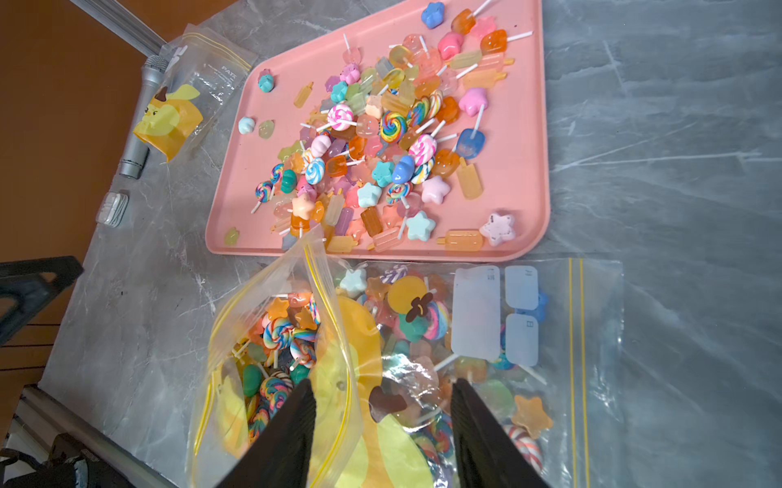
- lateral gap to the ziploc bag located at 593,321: right: 12.7 cm
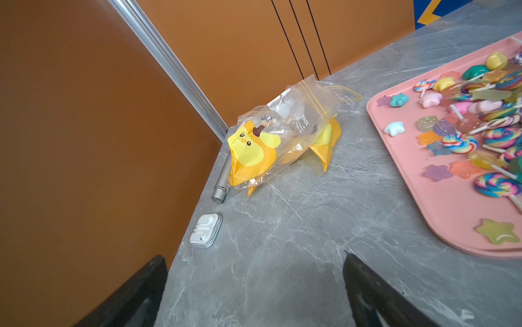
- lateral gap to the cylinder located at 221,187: left: 7.2 cm
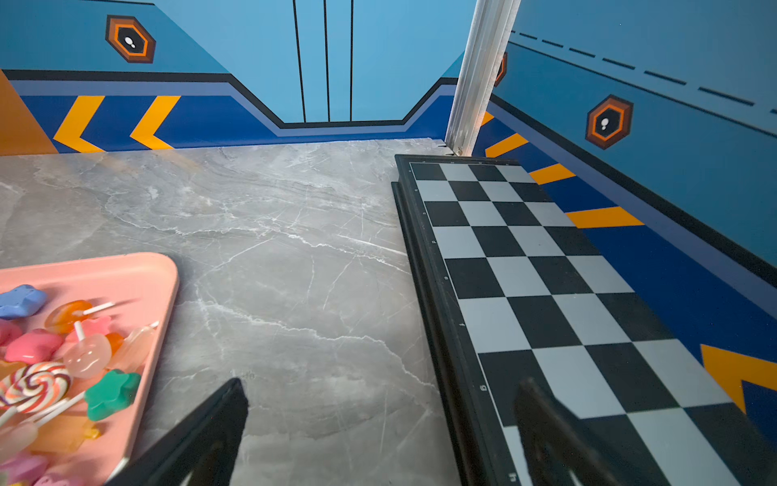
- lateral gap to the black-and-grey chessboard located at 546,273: right: 12.8 cm
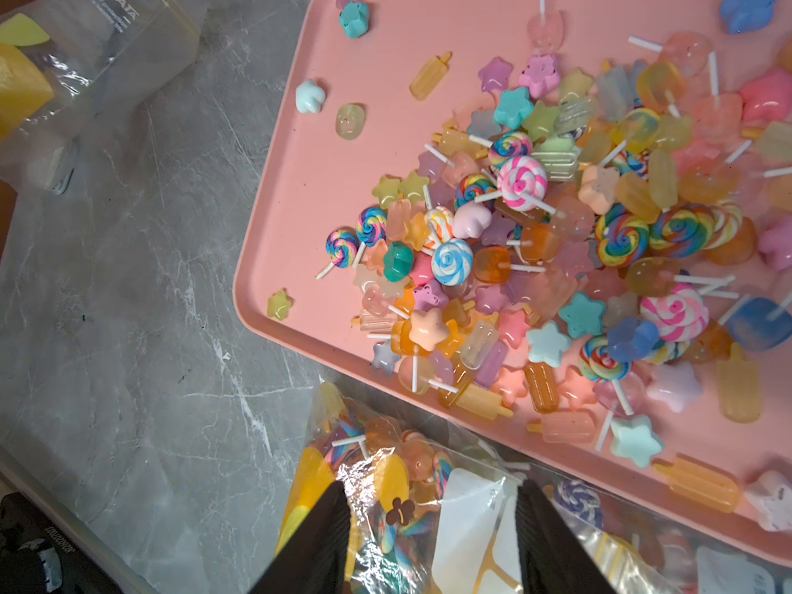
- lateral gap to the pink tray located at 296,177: left: 11.0 cm
